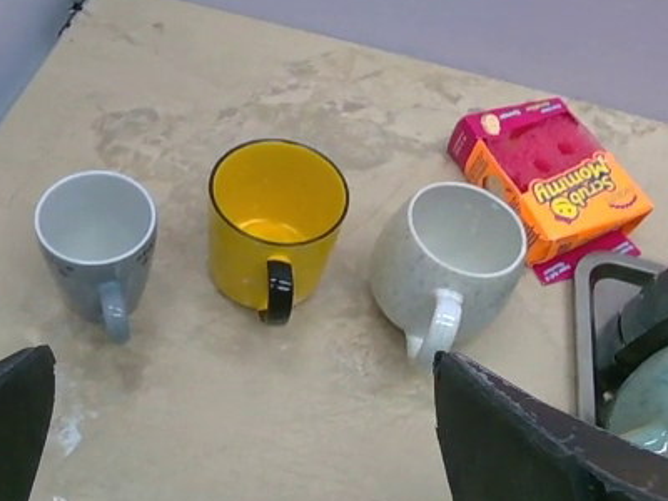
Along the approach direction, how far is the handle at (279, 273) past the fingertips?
6.6 inches.

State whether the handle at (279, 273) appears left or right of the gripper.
Right.

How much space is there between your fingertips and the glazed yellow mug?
12.8 inches.

